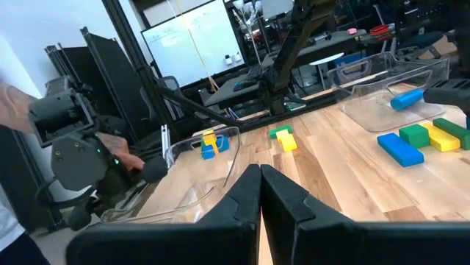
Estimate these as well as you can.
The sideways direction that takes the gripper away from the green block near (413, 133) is left.
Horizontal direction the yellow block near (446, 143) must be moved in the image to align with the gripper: left.
